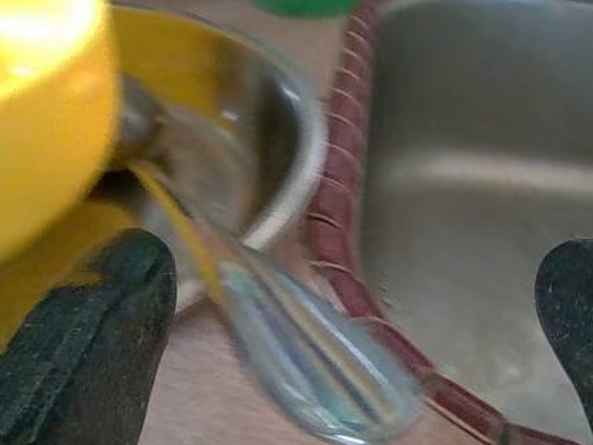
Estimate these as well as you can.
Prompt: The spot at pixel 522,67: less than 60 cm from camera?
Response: yes

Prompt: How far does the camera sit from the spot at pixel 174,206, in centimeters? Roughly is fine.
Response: 15 cm

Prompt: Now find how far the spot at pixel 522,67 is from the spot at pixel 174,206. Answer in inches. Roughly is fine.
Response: 12 in

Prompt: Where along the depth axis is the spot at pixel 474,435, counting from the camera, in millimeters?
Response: 123 mm

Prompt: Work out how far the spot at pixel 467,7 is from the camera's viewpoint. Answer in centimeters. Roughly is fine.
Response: 36 cm

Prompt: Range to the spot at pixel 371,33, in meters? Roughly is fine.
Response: 0.29 m

